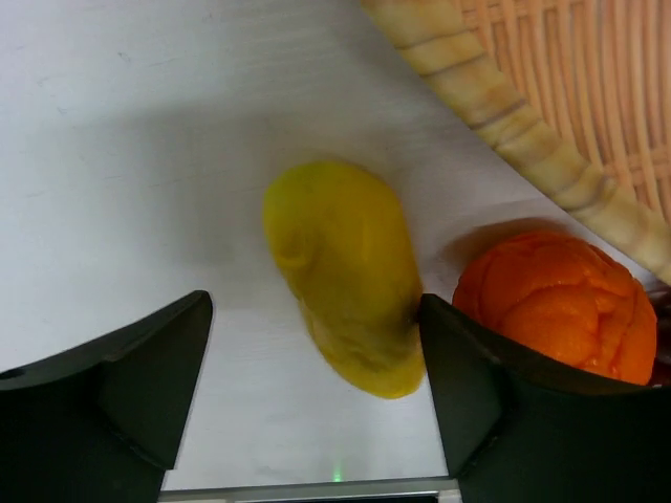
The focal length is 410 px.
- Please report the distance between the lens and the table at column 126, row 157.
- 14 cm
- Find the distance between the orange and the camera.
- 13 cm
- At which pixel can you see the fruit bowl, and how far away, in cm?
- column 524, row 136, 9 cm
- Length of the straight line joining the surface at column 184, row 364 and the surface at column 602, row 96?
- 13 cm
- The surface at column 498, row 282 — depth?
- 14 cm
